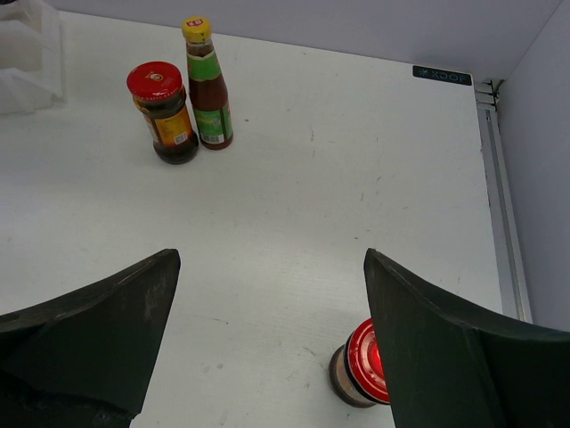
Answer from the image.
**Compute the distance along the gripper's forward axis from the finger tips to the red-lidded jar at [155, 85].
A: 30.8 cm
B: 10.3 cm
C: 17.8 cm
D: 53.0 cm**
A

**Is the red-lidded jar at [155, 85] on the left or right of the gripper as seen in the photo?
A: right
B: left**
B

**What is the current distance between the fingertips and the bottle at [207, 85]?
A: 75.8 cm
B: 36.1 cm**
B

